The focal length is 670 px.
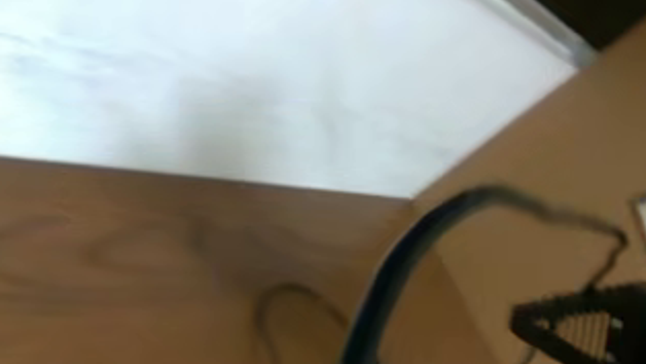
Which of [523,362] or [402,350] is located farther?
[523,362]

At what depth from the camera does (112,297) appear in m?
0.601

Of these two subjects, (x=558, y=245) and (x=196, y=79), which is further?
(x=558, y=245)

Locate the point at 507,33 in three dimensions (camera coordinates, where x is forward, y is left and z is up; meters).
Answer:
(0.833, -0.226, 0.182)

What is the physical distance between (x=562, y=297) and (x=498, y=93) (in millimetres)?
605

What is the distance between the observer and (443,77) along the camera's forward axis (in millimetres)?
855

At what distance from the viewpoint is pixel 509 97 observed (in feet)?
3.300

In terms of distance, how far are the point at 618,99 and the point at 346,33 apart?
1.658 feet

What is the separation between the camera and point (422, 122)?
3.092 feet

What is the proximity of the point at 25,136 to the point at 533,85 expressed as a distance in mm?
718

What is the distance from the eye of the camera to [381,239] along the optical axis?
104.4cm

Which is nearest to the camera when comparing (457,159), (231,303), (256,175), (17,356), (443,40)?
(17,356)

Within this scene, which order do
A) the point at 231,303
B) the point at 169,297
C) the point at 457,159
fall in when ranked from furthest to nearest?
1. the point at 457,159
2. the point at 231,303
3. the point at 169,297

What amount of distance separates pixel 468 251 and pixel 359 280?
28.2 centimetres

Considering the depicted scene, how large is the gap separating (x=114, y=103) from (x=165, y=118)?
0.065m

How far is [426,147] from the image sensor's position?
1032 mm

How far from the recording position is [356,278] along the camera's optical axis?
924mm

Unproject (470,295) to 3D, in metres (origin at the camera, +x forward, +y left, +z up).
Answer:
(1.123, -0.247, -0.191)

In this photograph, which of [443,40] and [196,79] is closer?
[196,79]

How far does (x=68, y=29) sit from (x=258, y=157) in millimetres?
341

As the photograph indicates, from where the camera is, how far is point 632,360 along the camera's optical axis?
383 millimetres

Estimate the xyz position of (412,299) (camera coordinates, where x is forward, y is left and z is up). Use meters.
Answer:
(1.005, -0.134, -0.177)

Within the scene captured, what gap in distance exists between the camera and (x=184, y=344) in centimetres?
62.9
